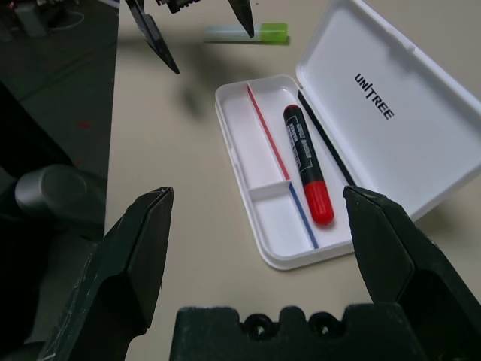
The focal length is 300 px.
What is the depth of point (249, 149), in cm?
26.6
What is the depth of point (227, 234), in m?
0.222
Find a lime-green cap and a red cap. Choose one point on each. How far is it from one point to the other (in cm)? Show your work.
Lime-green cap: pixel (273, 33), depth: about 37.2 cm
Red cap: pixel (314, 189), depth: about 22.5 cm
Gap in the image plane: about 19.4 cm
Depth gap = 37.2 - 22.5 = 14.7 cm
Total distance = sqrt(gap in the image plane^2 + depth gap^2) = sqrt(19.4^2 + 14.7^2) = 24.3 cm
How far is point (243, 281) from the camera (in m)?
0.201
